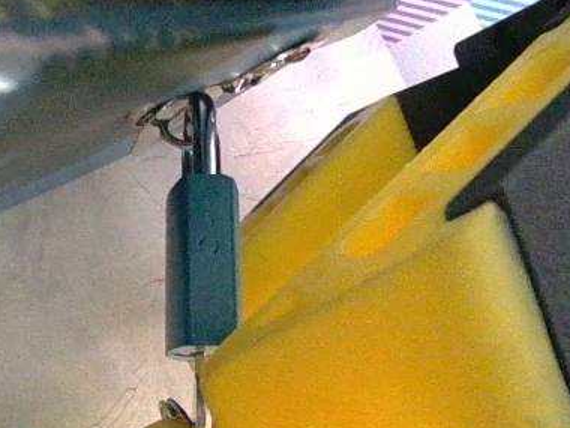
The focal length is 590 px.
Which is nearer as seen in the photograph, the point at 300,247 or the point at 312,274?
the point at 312,274

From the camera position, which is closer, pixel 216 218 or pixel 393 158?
pixel 216 218

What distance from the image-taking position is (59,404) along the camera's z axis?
0.107 m

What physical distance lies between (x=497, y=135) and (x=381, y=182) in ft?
0.188

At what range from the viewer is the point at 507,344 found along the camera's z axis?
0.051 m

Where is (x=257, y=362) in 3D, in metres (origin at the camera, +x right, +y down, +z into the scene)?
(-0.003, 0.016, 0.063)

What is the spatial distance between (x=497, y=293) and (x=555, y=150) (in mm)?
13

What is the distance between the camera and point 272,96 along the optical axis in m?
0.267

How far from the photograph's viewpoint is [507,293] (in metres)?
0.050

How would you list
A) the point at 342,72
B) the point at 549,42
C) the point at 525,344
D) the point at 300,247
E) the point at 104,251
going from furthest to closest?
the point at 342,72 → the point at 104,251 → the point at 300,247 → the point at 549,42 → the point at 525,344

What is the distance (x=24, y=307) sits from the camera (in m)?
0.109

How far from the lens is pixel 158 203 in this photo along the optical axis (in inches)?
6.32

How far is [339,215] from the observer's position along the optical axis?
116 millimetres

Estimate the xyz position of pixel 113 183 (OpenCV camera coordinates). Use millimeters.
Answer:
(-44, -8, 147)

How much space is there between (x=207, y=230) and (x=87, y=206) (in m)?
0.061

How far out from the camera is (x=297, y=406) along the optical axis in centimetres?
6.2

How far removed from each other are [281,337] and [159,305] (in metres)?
0.088

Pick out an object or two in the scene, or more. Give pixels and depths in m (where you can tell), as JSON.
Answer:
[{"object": "padlock", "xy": [203, 262], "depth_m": 0.084}, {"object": "box", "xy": [32, 3]}, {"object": "key", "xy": [203, 419]}]
